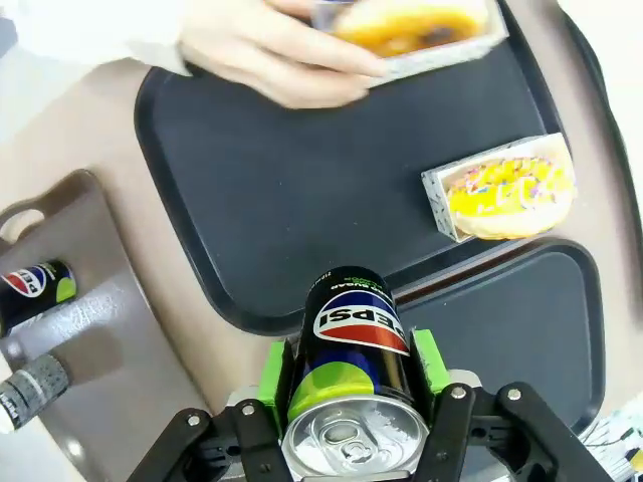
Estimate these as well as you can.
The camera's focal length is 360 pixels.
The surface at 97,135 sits 29.2 centimeters from the camera.
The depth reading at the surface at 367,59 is 18.0 centimeters.
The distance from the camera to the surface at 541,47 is 24.9 centimeters.
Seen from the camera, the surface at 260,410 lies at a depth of 10.1 centimeters.
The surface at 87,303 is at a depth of 32.2 centimeters.
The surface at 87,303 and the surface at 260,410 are 31.6 centimeters apart.
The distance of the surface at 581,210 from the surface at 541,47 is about 15.4 centimeters.
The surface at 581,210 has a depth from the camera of 27.7 centimeters.
